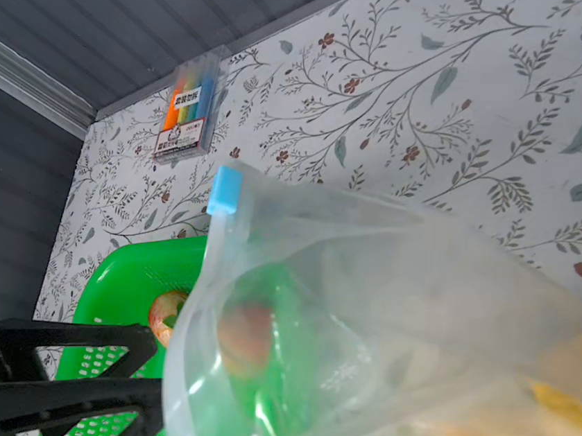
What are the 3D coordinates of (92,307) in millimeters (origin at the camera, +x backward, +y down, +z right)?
(-441, 84, -201)

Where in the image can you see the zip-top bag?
(374, 305)

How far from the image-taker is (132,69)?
0.759 meters

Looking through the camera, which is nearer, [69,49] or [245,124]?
[245,124]

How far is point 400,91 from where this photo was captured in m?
0.443

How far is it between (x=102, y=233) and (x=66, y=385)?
541 mm

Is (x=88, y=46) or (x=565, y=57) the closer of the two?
(x=565, y=57)

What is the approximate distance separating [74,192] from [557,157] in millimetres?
689

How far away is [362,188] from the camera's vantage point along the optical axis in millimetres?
425

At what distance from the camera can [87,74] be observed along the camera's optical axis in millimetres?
784

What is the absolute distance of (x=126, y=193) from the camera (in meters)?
0.660

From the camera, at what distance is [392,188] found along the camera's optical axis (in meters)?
0.408

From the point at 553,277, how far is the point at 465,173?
0.097 metres

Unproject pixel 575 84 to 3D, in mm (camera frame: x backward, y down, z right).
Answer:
(-359, -80, 187)

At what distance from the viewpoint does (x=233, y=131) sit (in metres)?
0.566

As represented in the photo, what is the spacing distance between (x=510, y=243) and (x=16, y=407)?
30.9 centimetres

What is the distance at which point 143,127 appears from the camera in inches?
27.49

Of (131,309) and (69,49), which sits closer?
(131,309)
